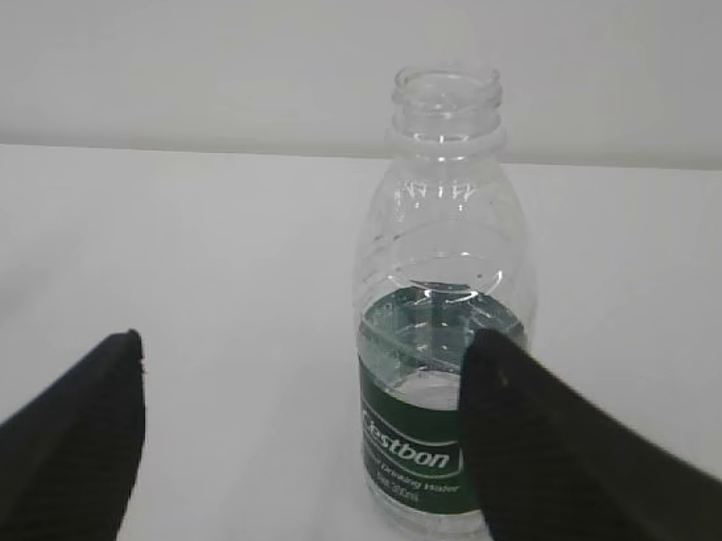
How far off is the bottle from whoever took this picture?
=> It's roughly 7.4 inches from the lens.
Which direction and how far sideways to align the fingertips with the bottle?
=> 1.8 inches to the right, more or less.
